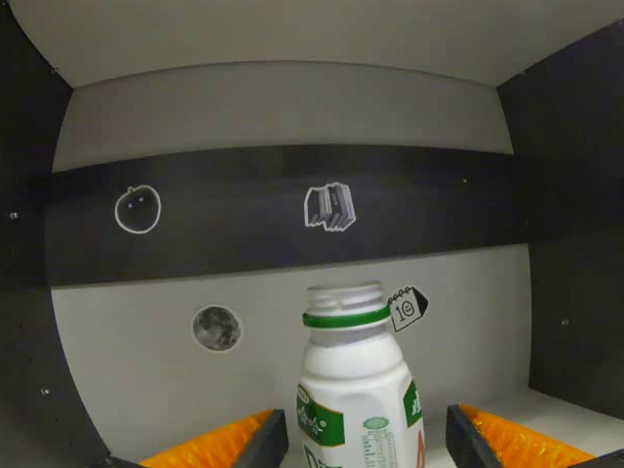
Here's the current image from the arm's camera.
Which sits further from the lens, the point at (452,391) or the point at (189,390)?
the point at (452,391)
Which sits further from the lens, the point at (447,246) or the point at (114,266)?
the point at (447,246)
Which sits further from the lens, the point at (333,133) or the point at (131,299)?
the point at (333,133)
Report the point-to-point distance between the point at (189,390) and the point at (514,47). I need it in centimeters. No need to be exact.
around 49 centimetres
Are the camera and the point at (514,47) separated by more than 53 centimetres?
no
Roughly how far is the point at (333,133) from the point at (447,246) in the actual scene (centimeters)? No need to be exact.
around 16 centimetres
